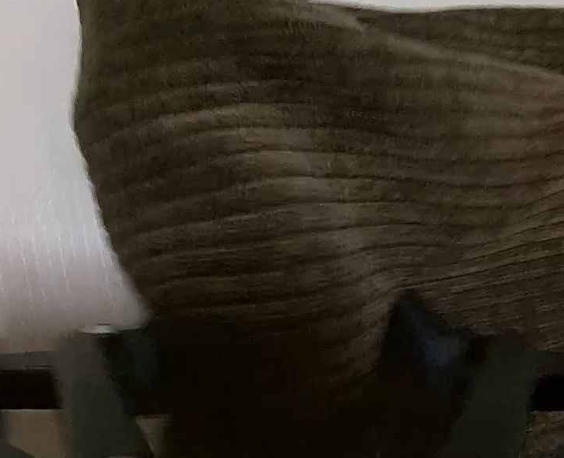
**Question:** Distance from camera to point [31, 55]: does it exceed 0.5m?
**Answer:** No

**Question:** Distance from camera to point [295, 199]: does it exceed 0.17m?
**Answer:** No

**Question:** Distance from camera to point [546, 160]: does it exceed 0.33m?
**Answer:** No

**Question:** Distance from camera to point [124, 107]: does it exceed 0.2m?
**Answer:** No

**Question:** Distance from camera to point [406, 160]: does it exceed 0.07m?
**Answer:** Yes

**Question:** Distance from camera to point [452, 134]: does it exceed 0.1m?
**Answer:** Yes

